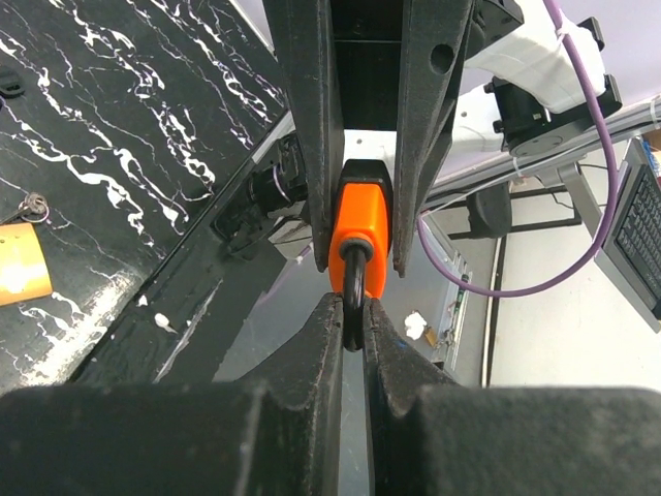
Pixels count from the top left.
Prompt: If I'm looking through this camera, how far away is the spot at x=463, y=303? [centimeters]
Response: Its depth is about 99.9cm.

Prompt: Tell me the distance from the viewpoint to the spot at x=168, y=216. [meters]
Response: 0.524m.

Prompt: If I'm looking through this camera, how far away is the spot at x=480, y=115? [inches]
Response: Maybe 18.7in.

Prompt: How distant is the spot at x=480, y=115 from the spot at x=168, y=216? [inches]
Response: The distance is about 14.4in.

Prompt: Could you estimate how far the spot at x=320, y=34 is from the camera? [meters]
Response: I'd estimate 0.152m.

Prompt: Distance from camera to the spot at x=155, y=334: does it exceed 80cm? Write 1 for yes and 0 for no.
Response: 0

